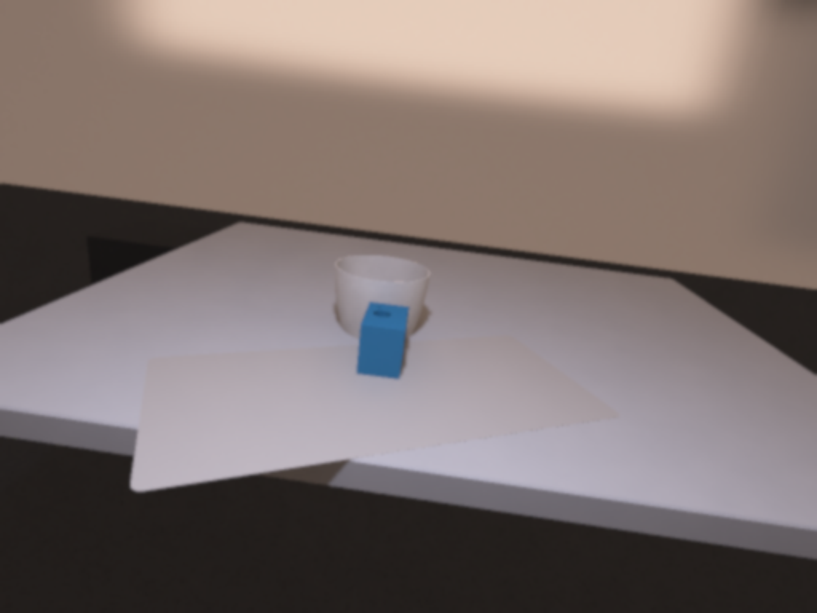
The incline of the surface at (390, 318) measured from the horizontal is 5°.
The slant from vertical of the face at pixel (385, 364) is 0°.
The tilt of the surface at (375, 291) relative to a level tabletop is 87°.
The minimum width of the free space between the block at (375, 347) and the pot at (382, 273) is 0.6 centimeters.
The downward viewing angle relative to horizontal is 20°.
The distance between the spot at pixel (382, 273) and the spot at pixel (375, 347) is 19.0 centimeters.
